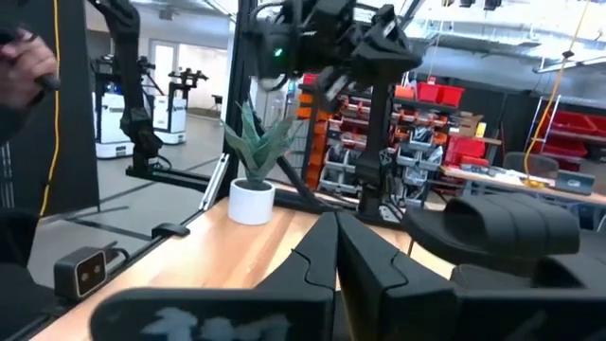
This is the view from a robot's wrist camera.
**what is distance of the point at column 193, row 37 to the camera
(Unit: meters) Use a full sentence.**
The range from the camera to the point at column 193, row 37 is 3.92 meters.

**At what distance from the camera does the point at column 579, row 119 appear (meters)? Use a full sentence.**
Relative to the camera, the point at column 579, row 119 sits at a depth of 3.37 meters.

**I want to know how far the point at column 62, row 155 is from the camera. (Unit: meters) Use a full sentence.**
Seen from the camera, the point at column 62, row 155 lies at a depth of 1.93 meters.

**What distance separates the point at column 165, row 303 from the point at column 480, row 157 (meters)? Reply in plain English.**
Straight-line distance, the point at column 165, row 303 to the point at column 480, row 157: 2.53 meters.

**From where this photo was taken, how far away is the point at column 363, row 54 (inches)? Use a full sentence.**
From the lens, the point at column 363, row 54 is about 15 inches away.

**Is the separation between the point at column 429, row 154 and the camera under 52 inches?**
No

